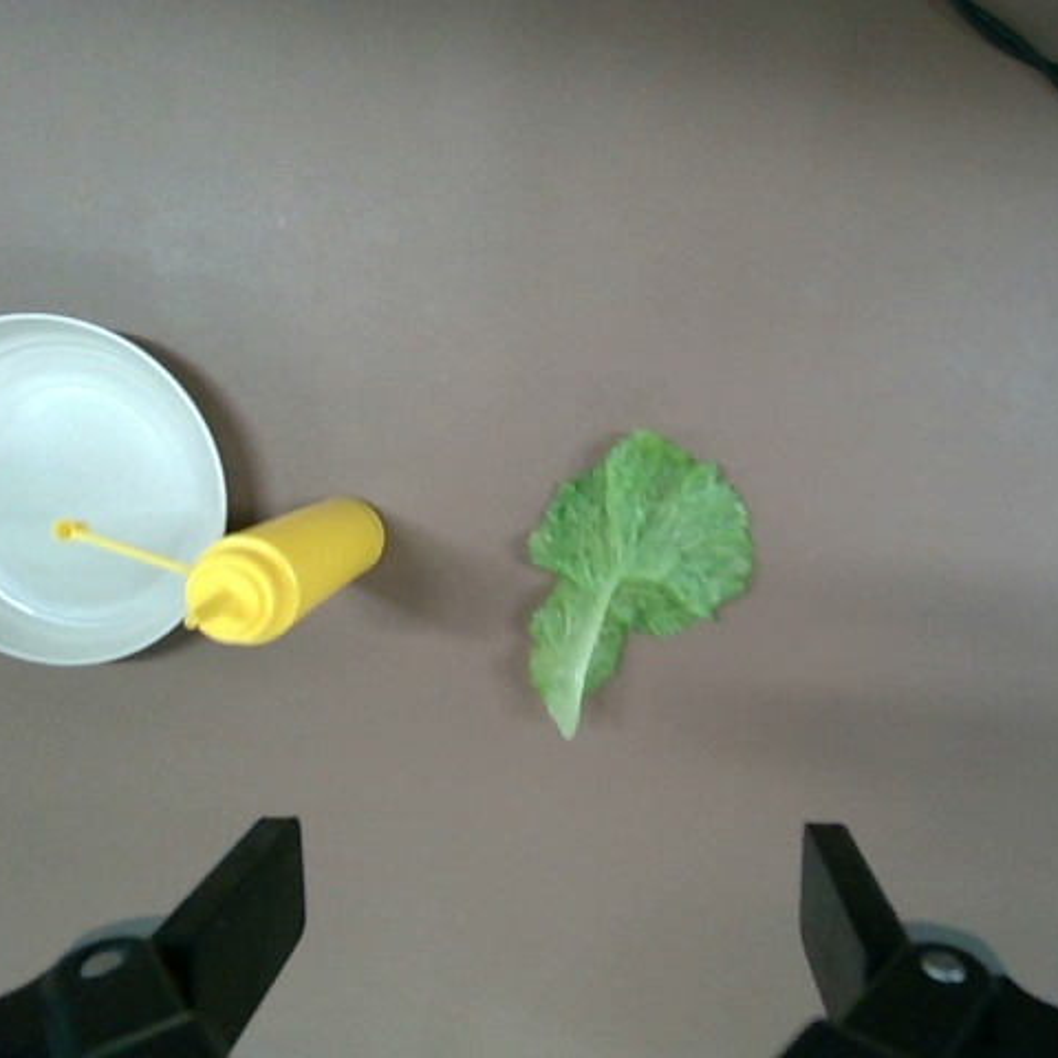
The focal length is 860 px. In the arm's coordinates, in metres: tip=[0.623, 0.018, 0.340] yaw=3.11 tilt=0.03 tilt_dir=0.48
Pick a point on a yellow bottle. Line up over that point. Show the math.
Yellow bottle: at (265, 574)
Going straight down, the gripper lands at: (606, 564)
Gap right in the picture ≈ -0.139 m
Gap up in the picture ≈ 0.019 m
Picture right, in the arm's axes = (cos(yaw), sin(yaw)) = (cos(3.11), sin(3.11)) = (-1.000, 0.032)
Picture up, in the arm's axes = (-sin(yaw), cos(yaw)) = (-0.032, -1.000)
Move = gap right × picture right + gap up × picture up = -0.139 × (-1.000, 0.032) + 0.019 × (-0.032, -1.000) = (0.138, -0.023) m
Goal = tip + move = (0.623, 0.018) + (0.138, -0.023) = (0.761, -0.005) m
Length of the move = √(0.138² + (-0.023)²) = 0.140 m
Lined up before the move (within 0.02 m)? 0.140 ≥ 0.02, so no
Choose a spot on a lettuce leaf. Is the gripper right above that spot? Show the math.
Lettuce leaf: at (642, 538)
Going straight down, the gripper lands at: (606, 564)
Gap right in the picture ≈ 0.020 m
Gap up in the picture ≈ 0.015 m
Picture right, in the arm's axes = (cos(yaw), sin(yaw)) = (cos(3.11), sin(3.11)) = (-1.000, 0.032)
Picture up, in the arm's axes = (-sin(yaw), cos(yaw)) = (-0.032, -1.000)
Move = gap right × picture right + gap up × picture up = 0.020 × (-1.000, 0.032) + 0.015 × (-0.032, -1.000) = (-0.020, -0.014) m
Goal = tip + move = (0.623, 0.018) + (-0.020, -0.014) = (0.603, 0.004) m
Length of the move = √((-0.020)² + (-0.014)²) = 0.024 m
Lined up (within 0.02 m)? 0.024 ≥ 0.02, so no
